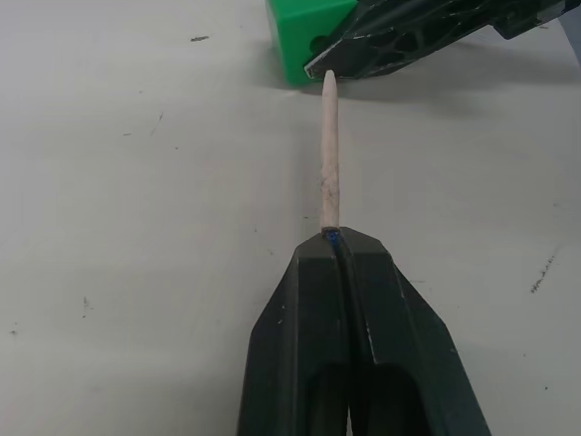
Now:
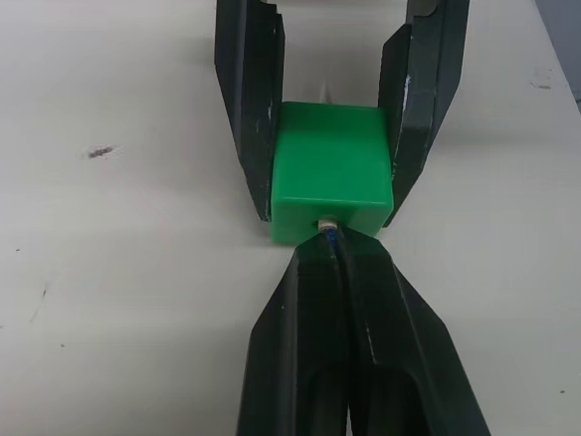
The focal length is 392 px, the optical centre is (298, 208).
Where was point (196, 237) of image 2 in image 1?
[253, 112]
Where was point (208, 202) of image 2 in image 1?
[263, 90]
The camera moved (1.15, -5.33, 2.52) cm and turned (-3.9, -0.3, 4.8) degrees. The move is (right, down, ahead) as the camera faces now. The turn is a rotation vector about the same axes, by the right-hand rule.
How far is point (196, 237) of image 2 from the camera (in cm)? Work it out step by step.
Match in image 1: (253, 112)
Lens distortion: small
Without the rotation = (253, 112) rotated by (3.9, 0.3, -4.8) degrees = (245, 87)
Parallax in y = 87 - 237 = -150 px
Pixels from centre = 87 - 208 = -121 px
Depth = (focal length * move down - pixels from centre * move ahead) / parallax = (392 * (-5.33) - (-121) * 2.52) / (-150) = (-2089.36 - (-304.92)) / (-150) = -1784.44 / (-150) = 11.9 cm
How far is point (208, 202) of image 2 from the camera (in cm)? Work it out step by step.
Match in image 1: (263, 90)
Lens distortion: small
Without the rotation = (263, 90) rotated by (3.9, 0.3, -4.8) degrees = (253, 64)
Parallax in y = 64 - 202 = -138 px
Pixels from centre = 64 - 208 = -144 px
Depth = (focal length * move down - pixels from centre * move ahead) / parallax = (392 * (-5.33) - (-144) * 2.52) / (-138) = (-2089.36 - (-362.88)) / (-138) = -1726.48 / (-138) = 12.5 cm
